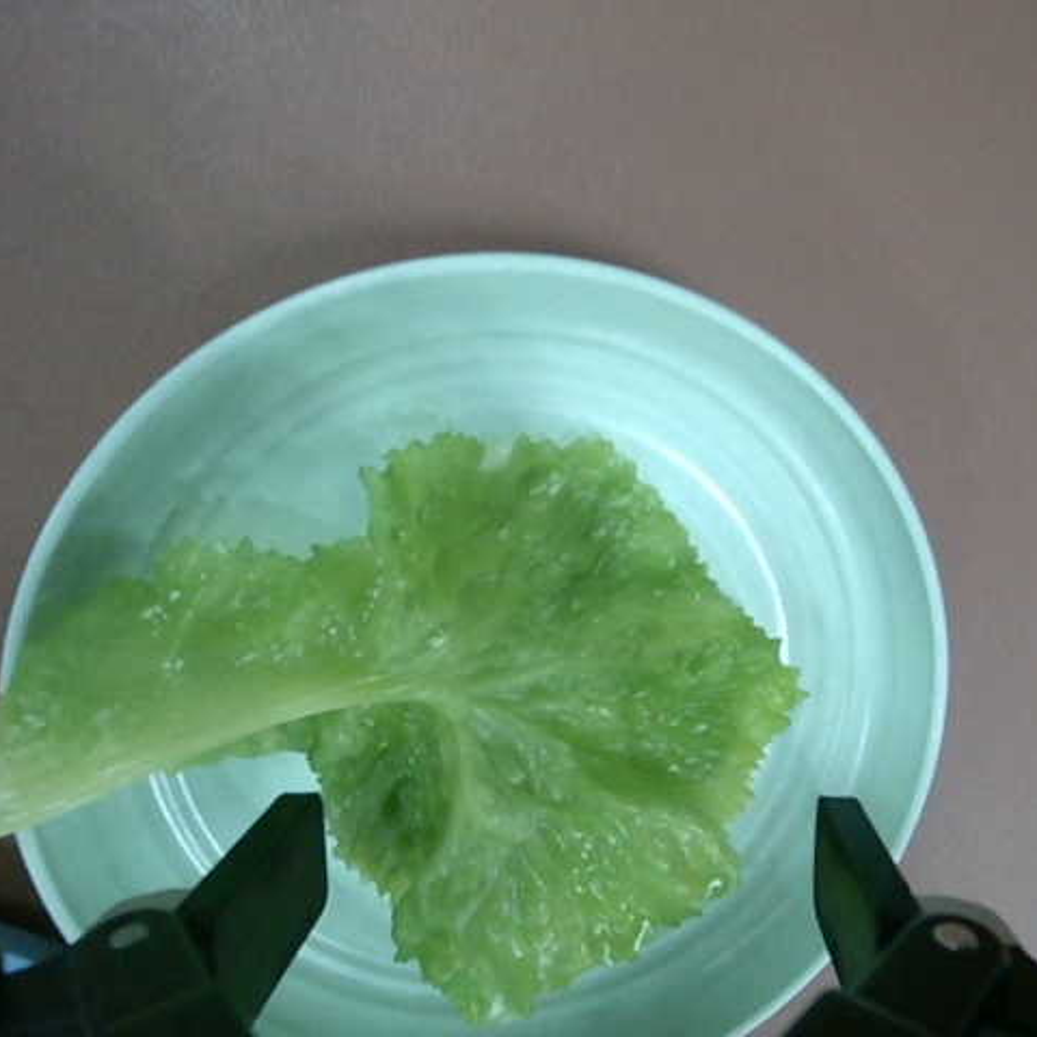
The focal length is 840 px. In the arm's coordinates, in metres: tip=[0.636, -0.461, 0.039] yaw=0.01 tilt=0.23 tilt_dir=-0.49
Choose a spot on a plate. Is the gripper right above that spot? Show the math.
Plate: at (489, 344)
Where the gripper would land: (554, 784)
Error right in the image ≈ -0.009 m
Error up in the image ≈ 0.097 m
Image right, in the arm's axes = (cos(yaw), sin(yaw)) = (cos(0.01), sin(0.01)) = (1.000, 0.010)
Image up, in the arm's axes = (-sin(yaw), cos(yaw)) = (-0.010, 1.000)
Move = error right × image right + error up × image up = -0.009 × (1.000, 0.010) + 0.097 × (-0.010, 1.000) = (-0.010, 0.097) m
Goal = tip + move = (0.636, -0.461) + (-0.010, 0.097) = (0.626, -0.364) m
Distance to move = √((-0.010)² + 0.097²) = 0.098 m
Lined up (within 0.02 m)? 0.098 ≥ 0.02, so no
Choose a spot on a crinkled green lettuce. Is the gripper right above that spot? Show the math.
Crinkled green lettuce: at (532, 707)
Where the gripper would land: (554, 784)
Error right in the image ≈ -0.004 m
Error up in the image ≈ 0.018 m
Image right, in the arm's axes = (cos(yaw), sin(yaw)) = (cos(0.01), sin(0.01)) = (1.000, 0.010)
Image up, in the arm's axes = (-sin(yaw), cos(yaw)) = (-0.010, 1.000)
Move = error right × image right + error up × image up = -0.004 × (1.000, 0.010) + 0.018 × (-0.010, 1.000) = (-0.004, 0.018) m
Goal = tip + move = (0.636, -0.461) + (-0.004, 0.018) = (0.632, -0.443) m
Distance to move = √((-0.004)² + 0.018²) = 0.018 m
Lined up (within 0.02 m)? 0.018 < 0.02, so yes
